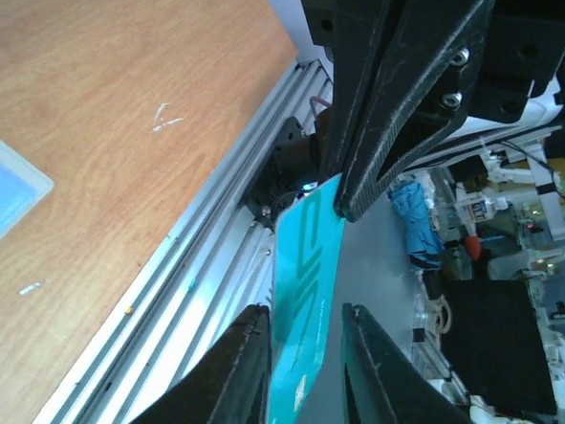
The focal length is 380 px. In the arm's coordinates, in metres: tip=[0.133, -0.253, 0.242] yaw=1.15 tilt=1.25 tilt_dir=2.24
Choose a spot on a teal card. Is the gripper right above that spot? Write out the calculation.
Teal card: at (309, 230)
Going straight down, the gripper lands at: (293, 325)
Gap right in the image ≈ -0.008 m, ignoring height (the point only appears right of the landing spot because of the viewpoint)
Gap up in the image ≈ 0.021 m
Image right, in the arm's axes = (cos(yaw), sin(yaw)) = (cos(1.15), sin(1.15)) = (0.408, 0.913)
Image up, in the arm's axes = (-sin(yaw), cos(yaw)) = (-0.913, 0.408)
Move = gap right × image right + gap up × image up = -0.008 × (0.408, 0.913) + 0.021 × (-0.913, 0.408) = (-0.022, 0.001) m
New position = tip + move = (0.133, -0.253) + (-0.022, 0.001) = (0.111, -0.252) m
Length of the move = √((-0.022)² + 0.001²) = 0.022 m
Lined up (within 0.02 m)? 0.022 ≥ 0.02, so no
